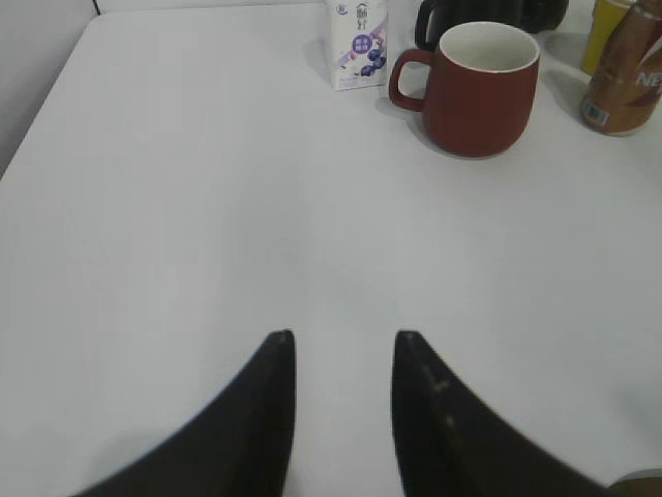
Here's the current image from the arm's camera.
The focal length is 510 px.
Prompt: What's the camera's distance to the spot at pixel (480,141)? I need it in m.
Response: 0.419 metres

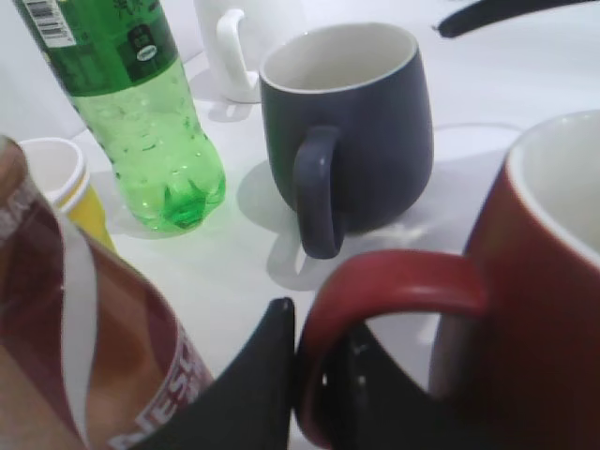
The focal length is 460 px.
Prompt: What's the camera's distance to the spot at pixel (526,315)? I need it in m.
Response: 0.081 metres

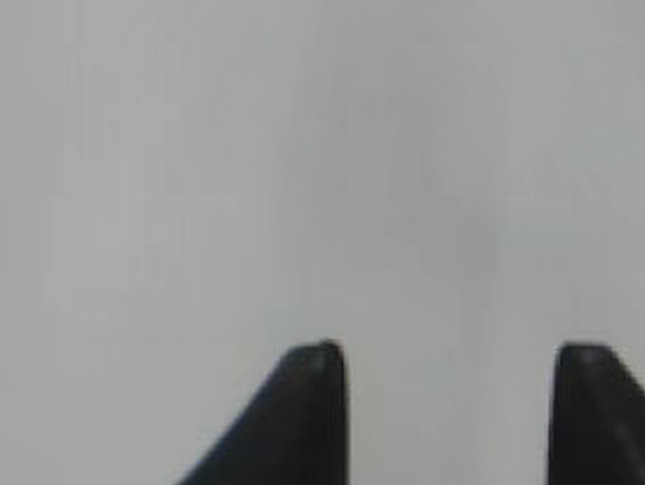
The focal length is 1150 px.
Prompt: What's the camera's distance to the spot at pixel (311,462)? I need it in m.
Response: 0.095 metres

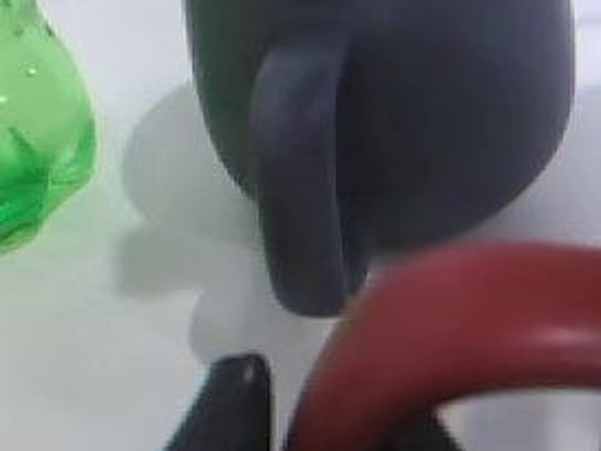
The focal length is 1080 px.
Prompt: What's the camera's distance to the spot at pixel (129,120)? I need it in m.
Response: 0.314 metres

